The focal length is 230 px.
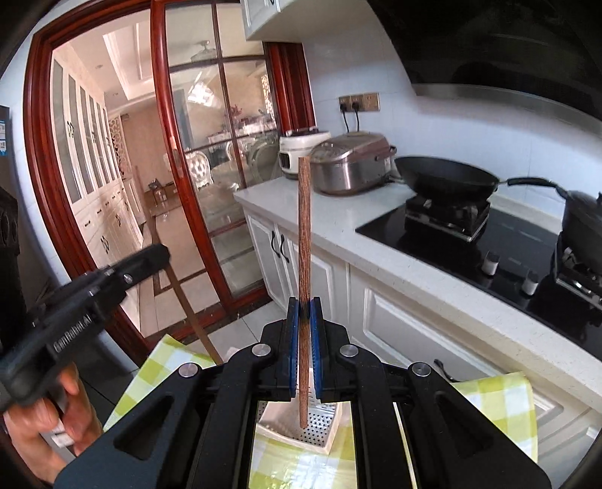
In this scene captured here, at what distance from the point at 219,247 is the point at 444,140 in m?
1.321

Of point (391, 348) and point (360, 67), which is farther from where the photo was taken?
point (360, 67)

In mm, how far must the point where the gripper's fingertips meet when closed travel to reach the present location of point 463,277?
399

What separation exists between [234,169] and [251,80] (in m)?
0.574

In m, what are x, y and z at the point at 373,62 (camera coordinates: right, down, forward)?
(0.320, -0.843, 0.763)

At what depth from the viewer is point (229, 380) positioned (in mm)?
63

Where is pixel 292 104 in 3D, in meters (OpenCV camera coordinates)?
(-0.060, -0.887, 1.233)

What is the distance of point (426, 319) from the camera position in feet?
1.419

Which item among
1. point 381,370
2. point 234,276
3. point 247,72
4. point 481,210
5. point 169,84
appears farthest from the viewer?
point 234,276

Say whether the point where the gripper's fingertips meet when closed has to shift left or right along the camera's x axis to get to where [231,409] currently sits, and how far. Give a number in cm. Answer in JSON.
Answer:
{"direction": "left", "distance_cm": 2.1}

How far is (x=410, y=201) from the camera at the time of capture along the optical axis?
1.942 feet

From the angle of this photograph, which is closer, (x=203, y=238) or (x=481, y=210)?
(x=481, y=210)

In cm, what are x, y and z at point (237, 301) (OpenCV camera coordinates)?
(-45.0, 36.5, 153.1)

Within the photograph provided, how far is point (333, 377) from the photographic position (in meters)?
0.071

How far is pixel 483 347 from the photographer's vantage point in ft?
1.013

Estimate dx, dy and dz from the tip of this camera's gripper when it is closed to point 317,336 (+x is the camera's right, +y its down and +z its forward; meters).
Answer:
(0.005, -0.001, -0.040)

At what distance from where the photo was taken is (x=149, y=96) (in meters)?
3.164

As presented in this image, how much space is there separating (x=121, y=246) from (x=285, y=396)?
8.234 feet

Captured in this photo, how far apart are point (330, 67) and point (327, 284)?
1.118 meters

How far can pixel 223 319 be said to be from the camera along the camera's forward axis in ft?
4.897

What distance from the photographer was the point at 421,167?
61.6 centimetres

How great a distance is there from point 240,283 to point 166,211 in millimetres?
3635

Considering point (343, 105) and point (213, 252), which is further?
point (213, 252)

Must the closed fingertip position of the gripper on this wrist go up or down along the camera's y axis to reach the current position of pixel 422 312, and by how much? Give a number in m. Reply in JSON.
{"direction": "down", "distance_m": 0.099}

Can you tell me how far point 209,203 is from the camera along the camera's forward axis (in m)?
1.240

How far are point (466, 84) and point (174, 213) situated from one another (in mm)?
4601

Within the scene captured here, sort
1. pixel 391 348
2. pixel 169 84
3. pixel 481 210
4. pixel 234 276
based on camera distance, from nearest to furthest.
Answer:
pixel 481 210 → pixel 391 348 → pixel 169 84 → pixel 234 276
